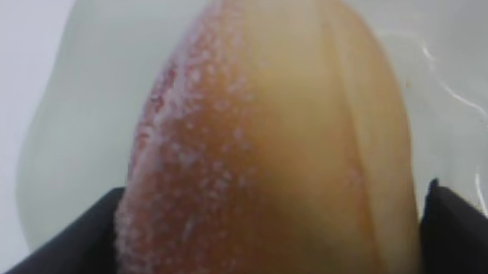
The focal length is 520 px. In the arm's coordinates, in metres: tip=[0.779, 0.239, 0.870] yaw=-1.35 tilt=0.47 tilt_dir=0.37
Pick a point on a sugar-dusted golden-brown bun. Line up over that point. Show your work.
Sugar-dusted golden-brown bun: at (275, 178)
Going straight down, the gripper lands at: (280, 224)
Offset right in the picture ≈ 0.001 m
Offset up in the picture ≈ 0.013 m
Picture right, in the arm's axes = (cos(yaw), sin(yaw)) = (cos(-1.35), sin(-1.35)) = (0.219, -0.976)
Picture up, in the arm's axes = (-sin(yaw), cos(yaw)) = (0.976, 0.219)
Move = offset right × picture right + offset up × picture up = 0.001 × (0.219, -0.976) + 0.013 × (0.976, 0.219) = (0.013, 0.002) m
Target = tip + move = (0.779, 0.239) + (0.013, 0.002) = (0.792, 0.241) m
Distance to move = √(0.013² + 0.002²) = 0.013 m
Lined up before moving (within 0.02 m)? 0.013 < 0.02, so yes
